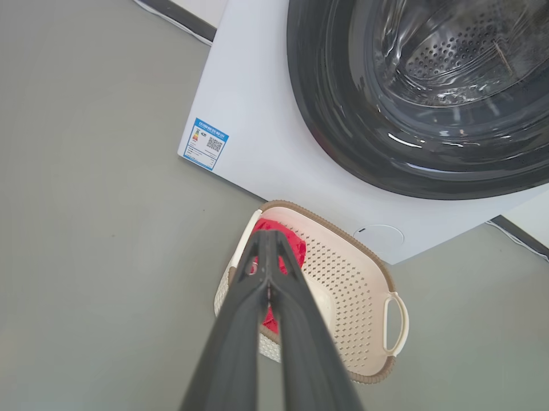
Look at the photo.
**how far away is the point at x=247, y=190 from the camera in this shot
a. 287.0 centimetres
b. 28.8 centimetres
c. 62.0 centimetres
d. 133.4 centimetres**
c

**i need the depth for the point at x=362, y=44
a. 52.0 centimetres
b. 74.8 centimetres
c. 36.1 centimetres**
c

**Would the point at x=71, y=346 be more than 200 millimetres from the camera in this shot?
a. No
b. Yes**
b

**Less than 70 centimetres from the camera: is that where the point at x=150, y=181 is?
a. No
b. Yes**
b

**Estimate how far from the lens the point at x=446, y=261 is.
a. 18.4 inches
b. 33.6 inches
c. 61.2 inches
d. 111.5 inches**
b

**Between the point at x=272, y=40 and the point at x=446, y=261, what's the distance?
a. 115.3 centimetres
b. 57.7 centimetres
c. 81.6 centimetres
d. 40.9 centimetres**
c

